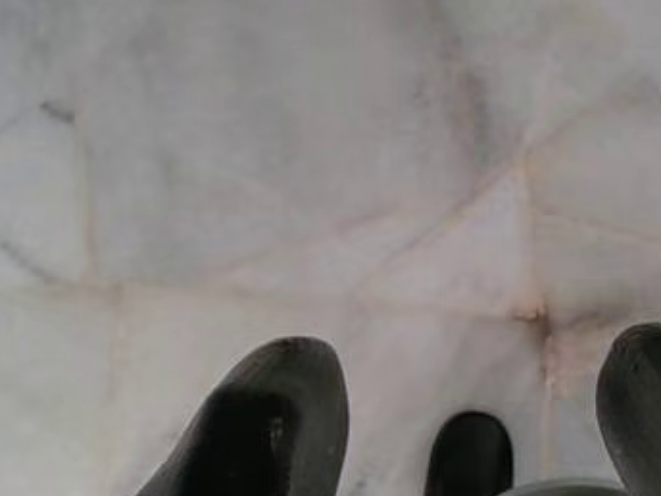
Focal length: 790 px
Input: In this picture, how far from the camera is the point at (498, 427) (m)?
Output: 0.614 m.
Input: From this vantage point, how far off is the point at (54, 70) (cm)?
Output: 71.7 cm.
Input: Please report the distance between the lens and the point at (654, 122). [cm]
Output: 66.1 cm.
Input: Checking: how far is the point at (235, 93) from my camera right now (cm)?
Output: 69.7 cm.
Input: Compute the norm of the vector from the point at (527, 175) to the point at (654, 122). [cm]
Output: 12.3 cm.
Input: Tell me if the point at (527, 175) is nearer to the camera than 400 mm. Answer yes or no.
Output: No.
